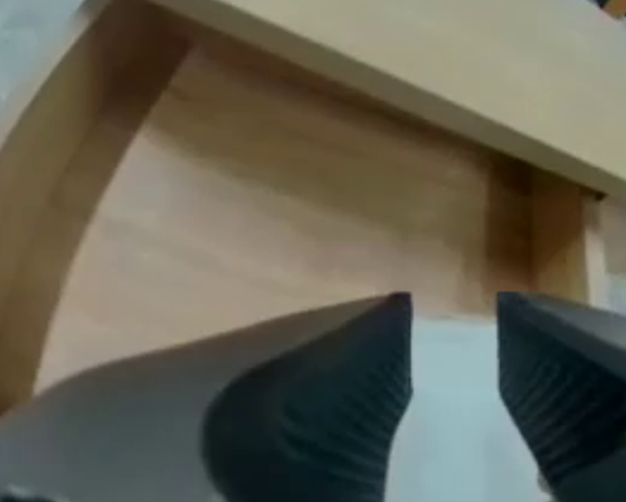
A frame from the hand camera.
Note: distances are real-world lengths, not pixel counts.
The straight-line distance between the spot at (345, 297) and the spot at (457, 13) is 20 cm.
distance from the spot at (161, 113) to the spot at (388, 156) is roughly 16 cm
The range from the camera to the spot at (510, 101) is 15 cm.
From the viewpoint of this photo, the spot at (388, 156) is 25 cm away.
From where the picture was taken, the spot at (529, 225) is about 25 cm away.
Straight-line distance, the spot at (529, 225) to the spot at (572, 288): 7 cm.
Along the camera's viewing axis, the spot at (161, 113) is 24 cm out.
